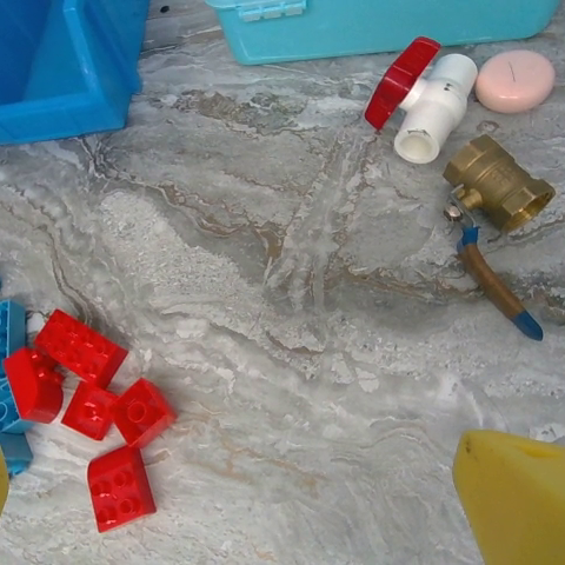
> Relative to the hand, does the pink disc at [514, 81] fall on the left or right?
right
> Would you say the red lego at [118, 477] is less than 0.3m from the gripper's fingertips?
yes
> Along the approach vector, what's the offset from the TCP to the brass fitting at [494, 185] in m? Number only.
0.209
> Give me the depth of the pink disc at [514, 81]. (in m) Number only.
0.318
